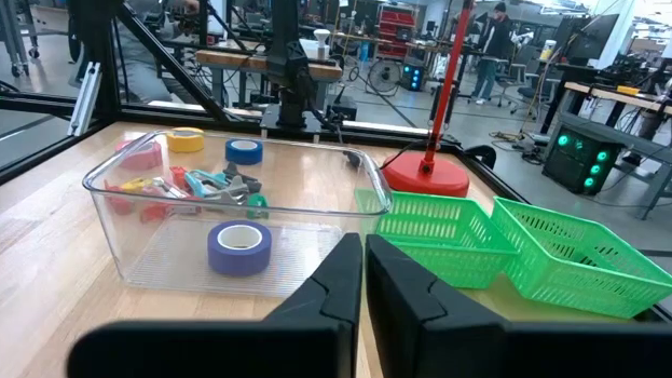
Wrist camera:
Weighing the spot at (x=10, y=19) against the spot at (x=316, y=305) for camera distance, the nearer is the spot at (x=316, y=305).
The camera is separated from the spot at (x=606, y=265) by 40.4 cm.
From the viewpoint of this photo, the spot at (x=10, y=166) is 43.9 cm away.
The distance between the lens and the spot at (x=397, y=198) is 42.3 cm.
